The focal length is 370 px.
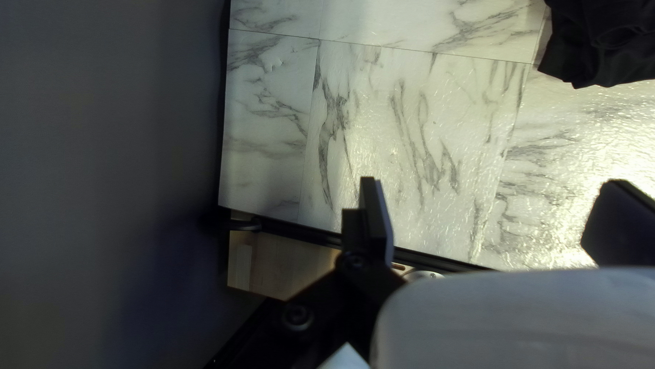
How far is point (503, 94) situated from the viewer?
0.52m

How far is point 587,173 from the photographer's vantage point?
0.52 m

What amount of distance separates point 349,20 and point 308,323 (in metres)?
0.55

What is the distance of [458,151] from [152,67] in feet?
1.49

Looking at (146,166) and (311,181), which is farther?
(311,181)

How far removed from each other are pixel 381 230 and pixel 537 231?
21.12 inches

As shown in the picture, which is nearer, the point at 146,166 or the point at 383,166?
the point at 146,166

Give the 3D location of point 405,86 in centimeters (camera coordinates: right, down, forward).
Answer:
(11.5, -16.1, 55.6)

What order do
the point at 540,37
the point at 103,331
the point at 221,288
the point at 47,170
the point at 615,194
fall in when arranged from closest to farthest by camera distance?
the point at 615,194
the point at 47,170
the point at 540,37
the point at 103,331
the point at 221,288

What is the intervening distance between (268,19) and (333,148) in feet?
0.74

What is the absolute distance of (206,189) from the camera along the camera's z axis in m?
0.67

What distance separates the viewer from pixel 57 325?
1.522 ft

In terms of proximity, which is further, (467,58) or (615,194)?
(467,58)

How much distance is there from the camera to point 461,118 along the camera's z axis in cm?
54.6

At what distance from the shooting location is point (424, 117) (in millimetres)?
559

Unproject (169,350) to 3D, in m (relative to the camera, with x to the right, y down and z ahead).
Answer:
(-0.295, 0.289, 0.680)

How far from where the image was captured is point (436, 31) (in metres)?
0.53

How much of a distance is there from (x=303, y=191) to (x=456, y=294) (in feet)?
1.88

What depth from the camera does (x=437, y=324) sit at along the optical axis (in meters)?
0.07

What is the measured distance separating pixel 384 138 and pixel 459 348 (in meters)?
0.54

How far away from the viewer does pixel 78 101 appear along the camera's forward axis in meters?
0.42

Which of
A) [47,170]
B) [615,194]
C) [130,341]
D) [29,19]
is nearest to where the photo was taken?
[615,194]

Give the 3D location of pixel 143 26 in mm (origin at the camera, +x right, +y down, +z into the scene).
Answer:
(-240, -216, 478)
